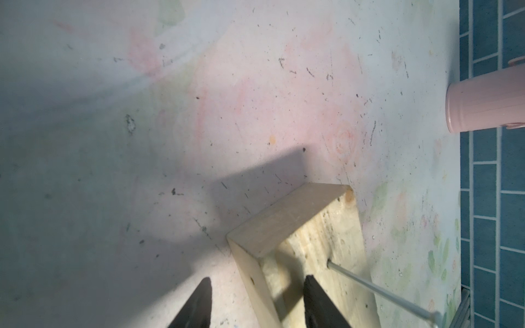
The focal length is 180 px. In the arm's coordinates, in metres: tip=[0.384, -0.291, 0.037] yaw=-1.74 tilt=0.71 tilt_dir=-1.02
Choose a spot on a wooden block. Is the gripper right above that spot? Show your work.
Wooden block: pixel (307, 230)
Spot straight below the gripper: (256, 279)
Gap right in the image: about 0.021 m
Gap up in the image: about 0.024 m
Image right, in the arm's axes = (cos(yaw), sin(yaw)) = (cos(-1.74), sin(-1.74)) = (-0.168, -0.986)
Image up, in the arm's axes = (-sin(yaw), cos(yaw)) = (0.986, -0.168)
Move = gap right * image right + gap up * image up = 0.021 * (-0.168, -0.986) + 0.024 * (0.986, -0.168) = (0.020, -0.025) m
New position = tip + move = (0.384, -0.291) + (0.020, -0.025) = (0.404, -0.316) m
Distance to move = sqrt(0.020^2 + (-0.025)^2) = 0.032 m
Lined up (within 0.02 m)? 0.032 >= 0.02, so no
